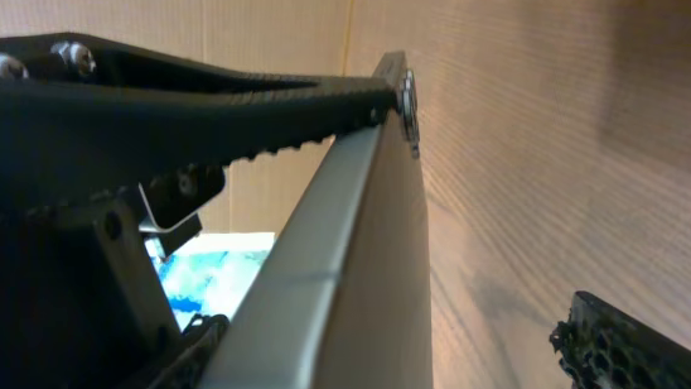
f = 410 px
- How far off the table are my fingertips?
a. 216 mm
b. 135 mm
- b.
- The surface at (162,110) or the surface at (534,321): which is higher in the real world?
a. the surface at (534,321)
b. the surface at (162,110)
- b.
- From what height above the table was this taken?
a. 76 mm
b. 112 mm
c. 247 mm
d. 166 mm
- d.
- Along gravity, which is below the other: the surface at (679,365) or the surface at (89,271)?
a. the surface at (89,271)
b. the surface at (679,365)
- b.
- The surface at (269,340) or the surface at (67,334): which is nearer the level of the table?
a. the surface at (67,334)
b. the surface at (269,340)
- b.
